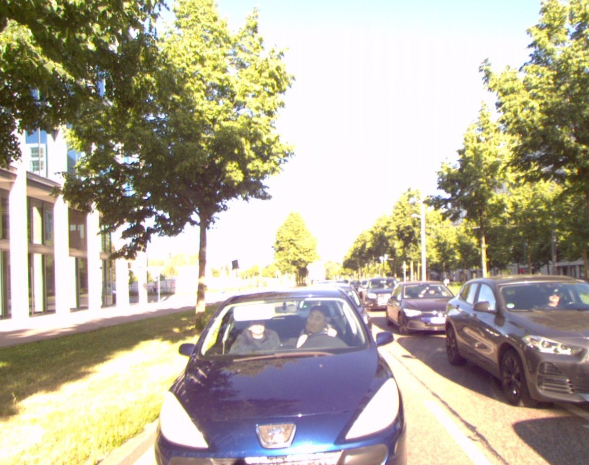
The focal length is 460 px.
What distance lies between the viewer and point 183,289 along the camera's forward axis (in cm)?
5811

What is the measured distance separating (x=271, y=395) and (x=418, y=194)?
4289cm

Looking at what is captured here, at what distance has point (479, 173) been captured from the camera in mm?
22110

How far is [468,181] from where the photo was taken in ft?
84.2

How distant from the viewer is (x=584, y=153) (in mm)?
13225

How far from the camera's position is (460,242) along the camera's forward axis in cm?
6228

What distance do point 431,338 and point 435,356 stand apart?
2849mm

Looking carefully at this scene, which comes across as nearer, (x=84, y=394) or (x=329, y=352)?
(x=329, y=352)

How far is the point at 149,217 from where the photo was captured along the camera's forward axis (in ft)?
45.8

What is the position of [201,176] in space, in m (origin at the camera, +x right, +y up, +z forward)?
(-2.30, 1.36, 12.01)

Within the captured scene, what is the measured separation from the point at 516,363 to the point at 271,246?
4970 centimetres

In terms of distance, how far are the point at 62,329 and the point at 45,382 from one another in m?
11.4

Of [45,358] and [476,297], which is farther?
[45,358]

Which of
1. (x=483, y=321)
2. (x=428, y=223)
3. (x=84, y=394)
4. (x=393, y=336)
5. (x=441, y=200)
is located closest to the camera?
(x=483, y=321)

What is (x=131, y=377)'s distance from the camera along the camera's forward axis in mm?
7864

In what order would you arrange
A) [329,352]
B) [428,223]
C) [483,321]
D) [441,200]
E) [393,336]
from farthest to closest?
[428,223] > [441,200] > [393,336] > [483,321] > [329,352]

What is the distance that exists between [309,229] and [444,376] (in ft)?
190

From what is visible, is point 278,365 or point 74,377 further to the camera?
point 74,377

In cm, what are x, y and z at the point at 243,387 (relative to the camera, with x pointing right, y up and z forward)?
(-37, -114, 328)

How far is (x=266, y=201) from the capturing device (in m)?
17.4

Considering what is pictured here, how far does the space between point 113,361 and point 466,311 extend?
719 centimetres

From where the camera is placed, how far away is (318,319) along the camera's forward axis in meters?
4.40

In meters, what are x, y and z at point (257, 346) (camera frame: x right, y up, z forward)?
(-0.36, -1.15, 4.55)
